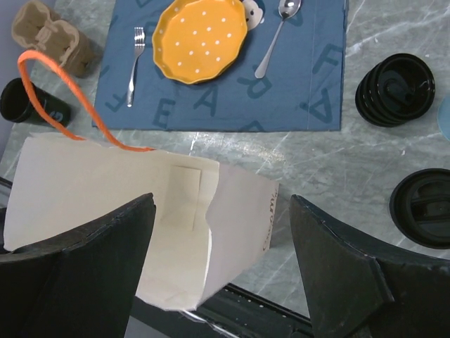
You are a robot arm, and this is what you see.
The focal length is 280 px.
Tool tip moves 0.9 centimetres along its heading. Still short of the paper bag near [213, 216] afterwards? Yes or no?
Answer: Yes.
